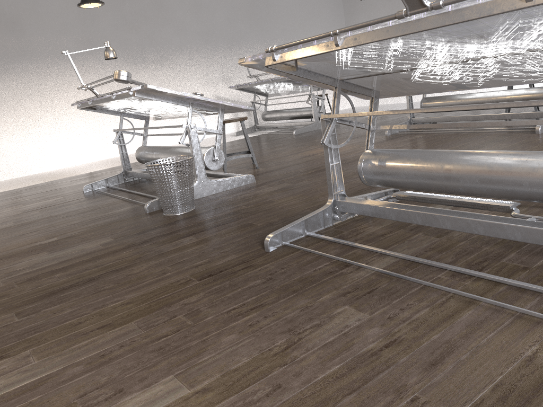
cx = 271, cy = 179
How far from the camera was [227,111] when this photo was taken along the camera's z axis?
3973 millimetres

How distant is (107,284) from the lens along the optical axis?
2.13m

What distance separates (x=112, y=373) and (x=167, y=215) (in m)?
1.92

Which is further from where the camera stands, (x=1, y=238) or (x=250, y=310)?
(x=1, y=238)

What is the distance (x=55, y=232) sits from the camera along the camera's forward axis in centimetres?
327

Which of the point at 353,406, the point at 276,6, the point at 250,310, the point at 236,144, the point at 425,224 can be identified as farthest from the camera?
the point at 276,6

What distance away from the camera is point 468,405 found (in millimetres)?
1039

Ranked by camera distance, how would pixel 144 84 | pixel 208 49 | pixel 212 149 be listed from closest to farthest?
pixel 144 84 → pixel 212 149 → pixel 208 49

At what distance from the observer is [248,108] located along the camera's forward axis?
3.72m

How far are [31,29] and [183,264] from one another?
6.76 m

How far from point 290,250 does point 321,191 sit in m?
1.15

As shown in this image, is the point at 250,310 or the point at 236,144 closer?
the point at 250,310

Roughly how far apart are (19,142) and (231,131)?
12.8 feet

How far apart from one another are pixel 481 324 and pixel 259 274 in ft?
2.96

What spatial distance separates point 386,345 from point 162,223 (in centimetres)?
204

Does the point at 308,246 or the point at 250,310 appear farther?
the point at 308,246

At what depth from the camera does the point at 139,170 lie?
15.8ft

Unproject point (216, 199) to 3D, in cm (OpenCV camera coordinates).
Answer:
(-42, 16, 355)

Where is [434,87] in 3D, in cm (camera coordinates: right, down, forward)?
(80, -45, 230)

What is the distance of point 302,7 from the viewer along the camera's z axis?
1057 centimetres

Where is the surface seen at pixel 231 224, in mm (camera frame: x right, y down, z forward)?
(-235, 273, 2788)

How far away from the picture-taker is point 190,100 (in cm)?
360

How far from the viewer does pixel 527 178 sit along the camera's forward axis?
1749 mm
